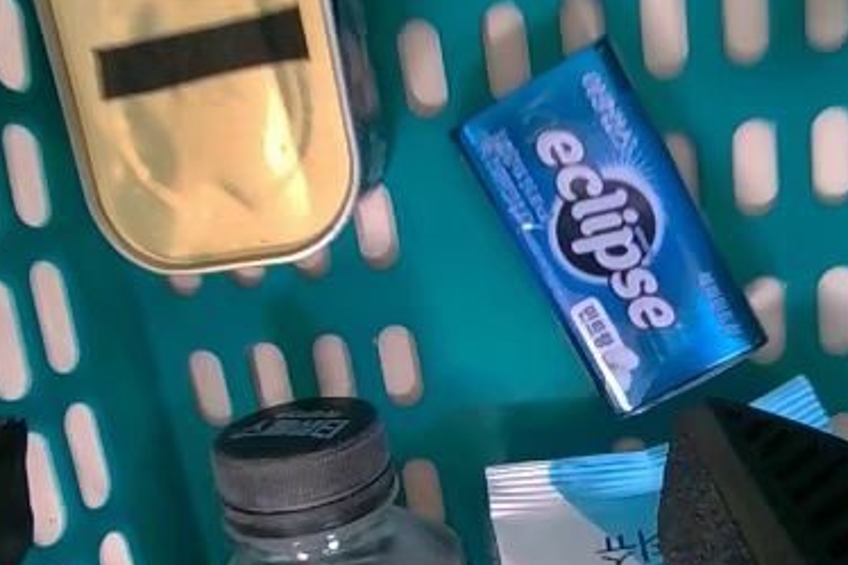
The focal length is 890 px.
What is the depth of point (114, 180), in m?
0.174
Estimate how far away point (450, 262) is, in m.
0.221
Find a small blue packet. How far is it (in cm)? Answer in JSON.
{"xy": [590, 191], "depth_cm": 18.9}
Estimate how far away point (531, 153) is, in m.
0.189
